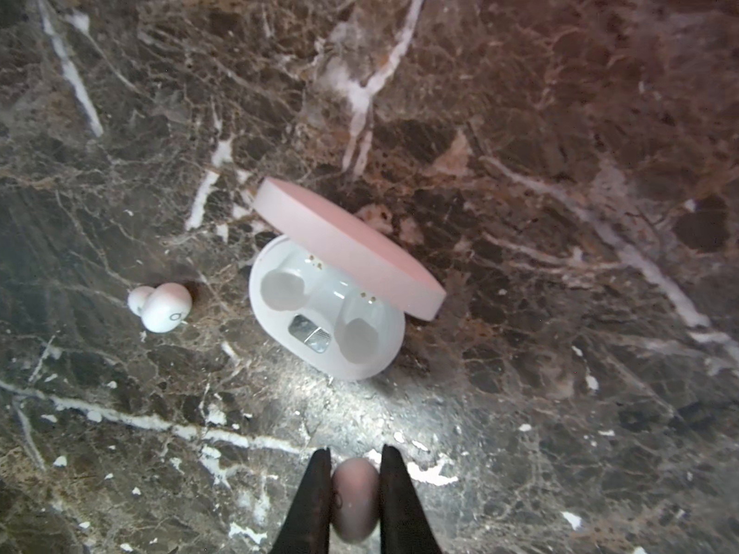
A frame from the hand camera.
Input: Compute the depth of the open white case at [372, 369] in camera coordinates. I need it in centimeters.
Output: About 11.1 centimeters from the camera.
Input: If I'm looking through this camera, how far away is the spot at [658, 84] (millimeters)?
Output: I'd estimate 108 millimeters.
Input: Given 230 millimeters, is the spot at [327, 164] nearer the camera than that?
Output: Yes.
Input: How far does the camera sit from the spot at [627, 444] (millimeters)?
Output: It's 122 millimeters away.
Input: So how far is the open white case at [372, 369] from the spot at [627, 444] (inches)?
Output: Roughly 4.0 inches in a straight line.
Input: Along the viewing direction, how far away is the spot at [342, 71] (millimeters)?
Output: The spot at [342, 71] sits about 118 millimeters away.
